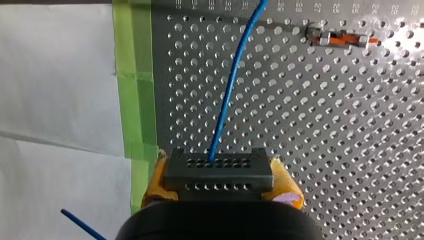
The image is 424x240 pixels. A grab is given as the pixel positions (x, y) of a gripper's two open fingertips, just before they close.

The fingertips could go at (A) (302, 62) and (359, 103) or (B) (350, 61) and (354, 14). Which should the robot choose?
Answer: B

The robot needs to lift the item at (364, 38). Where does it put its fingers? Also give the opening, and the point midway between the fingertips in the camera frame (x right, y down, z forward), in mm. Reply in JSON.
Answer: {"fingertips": [[332, 58], [342, 15]], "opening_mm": 30, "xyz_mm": [90, -66, 219]}

